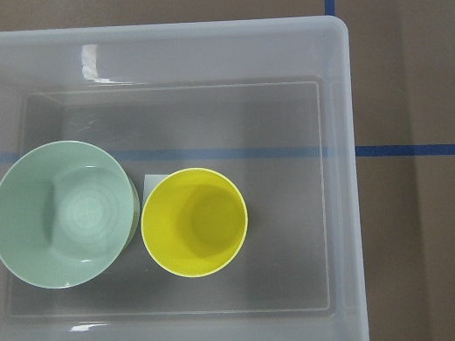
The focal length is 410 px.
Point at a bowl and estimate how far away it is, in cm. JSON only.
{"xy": [66, 213], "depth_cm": 37.7}
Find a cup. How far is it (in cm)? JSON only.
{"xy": [194, 220], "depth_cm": 36.9}
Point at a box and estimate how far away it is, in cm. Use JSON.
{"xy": [345, 191], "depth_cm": 29.7}
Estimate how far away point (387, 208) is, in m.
0.369
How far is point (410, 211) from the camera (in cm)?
36.8
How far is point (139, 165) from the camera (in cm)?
38.5
